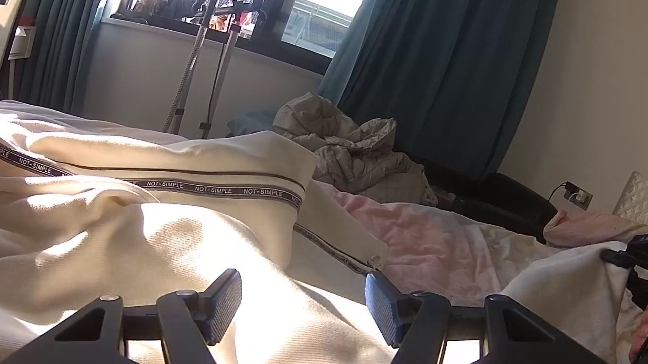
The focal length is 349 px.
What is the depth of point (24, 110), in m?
0.452
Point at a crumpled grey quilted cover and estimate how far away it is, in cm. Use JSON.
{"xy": [354, 148], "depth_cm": 130.2}
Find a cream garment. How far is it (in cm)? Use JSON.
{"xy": [121, 236], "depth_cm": 24.1}
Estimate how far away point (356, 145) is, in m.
1.310
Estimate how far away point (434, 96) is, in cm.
167.8
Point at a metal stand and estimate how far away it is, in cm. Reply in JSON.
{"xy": [224, 64], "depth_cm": 125.3}
